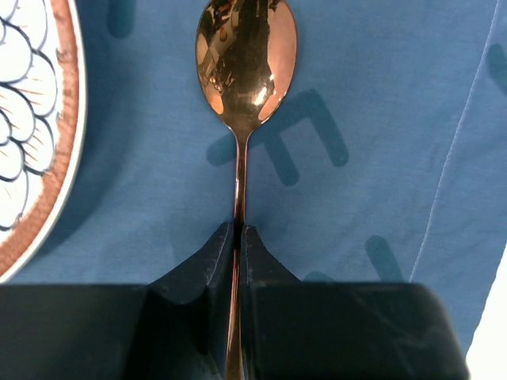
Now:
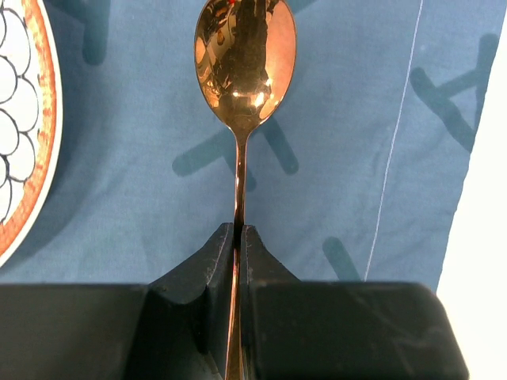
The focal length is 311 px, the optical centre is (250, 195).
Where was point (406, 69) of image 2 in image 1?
[483, 45]
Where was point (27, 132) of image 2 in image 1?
[44, 116]
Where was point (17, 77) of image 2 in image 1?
[32, 51]
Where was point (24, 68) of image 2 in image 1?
[40, 41]
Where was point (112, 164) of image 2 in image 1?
[139, 152]
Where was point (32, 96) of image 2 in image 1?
[50, 74]
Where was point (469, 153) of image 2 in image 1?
out of view
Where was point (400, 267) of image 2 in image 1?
[449, 270]
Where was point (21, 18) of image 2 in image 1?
out of view
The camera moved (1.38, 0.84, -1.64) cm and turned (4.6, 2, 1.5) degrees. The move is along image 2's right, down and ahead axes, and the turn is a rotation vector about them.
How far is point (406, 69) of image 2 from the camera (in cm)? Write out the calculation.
Same point in image 1: (483, 45)
Lens distortion: small
With the camera's turn undone = (483, 45) rotated by (-4.6, -2, -1.5) degrees = (455, 72)
Parallax in x = 455 - 406 = 49 px
Pixels from centre = 455 - 250 = 205 px
Depth = (focal length * move right - pixels from centre * move ahead) / parallax = (311 * 1.38 - 205 * (-1.64)) / 49 = (429.18 - (-336.2)) / 49 = 765.38 / 49 = 15.6 cm
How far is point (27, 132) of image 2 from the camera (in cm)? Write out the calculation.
Same point in image 1: (44, 116)
Lens distortion: small
With the camera's turn undone = (44, 116) rotated by (-4.6, -2, -1.5) degrees = (30, 146)
Parallax in y = 146 - 132 = 14 px
Pixels from centre = 146 - 195 = -49 px
Depth = (focal length * move down - pixels from centre * move ahead) / parallax = (311 * 0.84 - (-49) * (-1.64)) / 14 = (261.24 - 80.36) / 14 = 180.88 / 14 = 12.9 cm
